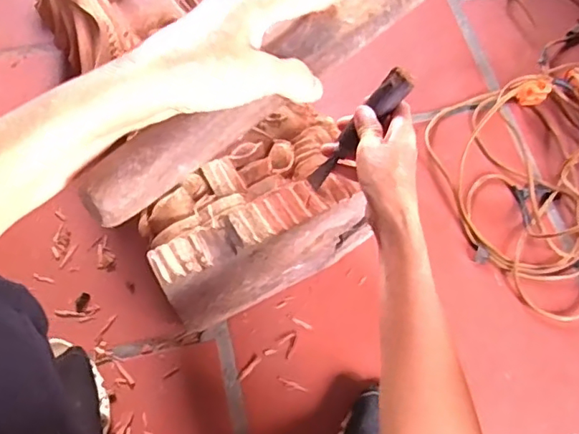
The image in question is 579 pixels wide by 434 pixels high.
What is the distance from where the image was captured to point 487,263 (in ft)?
2.508

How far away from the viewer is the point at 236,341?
0.714 metres

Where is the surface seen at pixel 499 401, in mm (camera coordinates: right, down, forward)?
(271, 238, 695)

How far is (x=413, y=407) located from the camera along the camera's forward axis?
37.6 centimetres

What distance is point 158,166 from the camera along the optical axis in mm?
296

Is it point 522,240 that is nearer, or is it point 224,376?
point 224,376

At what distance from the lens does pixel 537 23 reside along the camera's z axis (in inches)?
35.86

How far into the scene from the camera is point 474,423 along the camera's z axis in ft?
1.199

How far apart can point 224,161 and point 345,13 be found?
0.247 m

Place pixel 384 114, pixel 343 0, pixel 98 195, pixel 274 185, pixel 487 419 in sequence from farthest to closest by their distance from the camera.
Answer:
pixel 487 419
pixel 274 185
pixel 384 114
pixel 343 0
pixel 98 195

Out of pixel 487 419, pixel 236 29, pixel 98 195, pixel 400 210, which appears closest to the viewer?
pixel 98 195

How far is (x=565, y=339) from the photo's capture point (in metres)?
0.714

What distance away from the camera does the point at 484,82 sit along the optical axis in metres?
0.875

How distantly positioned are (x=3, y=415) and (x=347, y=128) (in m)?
0.367

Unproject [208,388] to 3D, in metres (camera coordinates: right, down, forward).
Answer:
(-0.104, 0.218, 0.686)

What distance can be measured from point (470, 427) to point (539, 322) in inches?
16.51

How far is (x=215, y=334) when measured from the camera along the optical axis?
2.356 feet

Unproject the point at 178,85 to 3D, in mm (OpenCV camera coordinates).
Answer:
(-60, -70, 288)

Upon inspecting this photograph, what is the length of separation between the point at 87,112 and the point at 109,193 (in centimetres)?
4.3

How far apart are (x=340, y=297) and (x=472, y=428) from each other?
1.231ft

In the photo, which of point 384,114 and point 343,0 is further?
point 384,114

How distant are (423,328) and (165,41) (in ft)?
0.874
